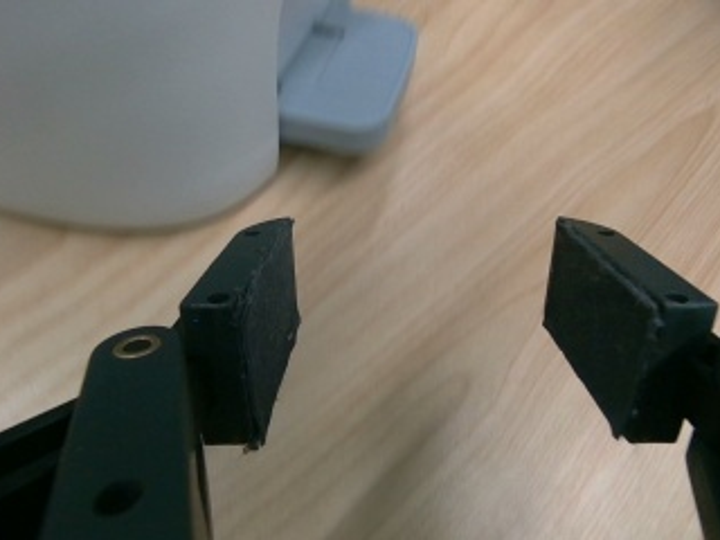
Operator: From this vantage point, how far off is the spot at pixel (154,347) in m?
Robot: 0.074
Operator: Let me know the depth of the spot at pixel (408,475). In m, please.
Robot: 0.128
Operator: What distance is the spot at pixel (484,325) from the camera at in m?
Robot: 0.154
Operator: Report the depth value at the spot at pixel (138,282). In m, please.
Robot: 0.154
